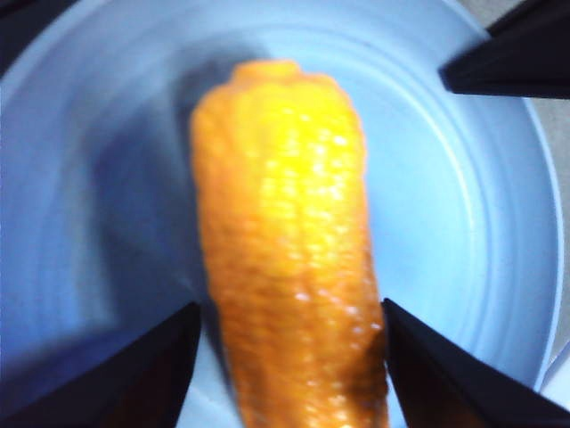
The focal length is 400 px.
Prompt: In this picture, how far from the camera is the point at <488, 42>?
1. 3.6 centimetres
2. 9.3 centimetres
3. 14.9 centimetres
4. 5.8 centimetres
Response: 3

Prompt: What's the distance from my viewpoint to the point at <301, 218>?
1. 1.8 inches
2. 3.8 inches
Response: 2

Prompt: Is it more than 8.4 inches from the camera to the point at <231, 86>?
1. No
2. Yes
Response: 1

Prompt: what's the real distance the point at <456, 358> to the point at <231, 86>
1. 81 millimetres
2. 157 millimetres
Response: 1

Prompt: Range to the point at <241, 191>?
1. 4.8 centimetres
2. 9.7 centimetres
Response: 2

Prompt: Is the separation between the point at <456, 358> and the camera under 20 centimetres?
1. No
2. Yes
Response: 2

